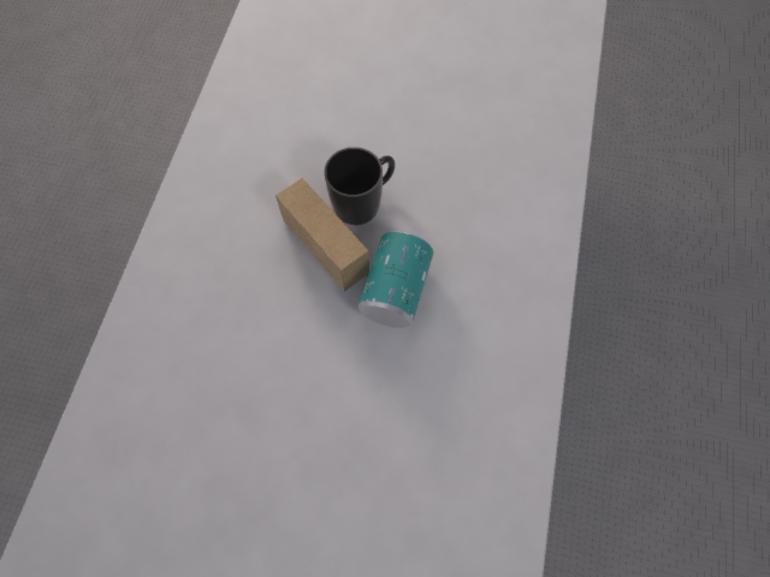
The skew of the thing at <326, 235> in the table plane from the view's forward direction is 39°.
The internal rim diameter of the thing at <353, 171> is 2.8 inches.
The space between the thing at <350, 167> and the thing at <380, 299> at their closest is 1.8 inches.
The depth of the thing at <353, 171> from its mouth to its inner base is 3.3 inches.
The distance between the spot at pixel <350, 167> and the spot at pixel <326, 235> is 5.0 inches.
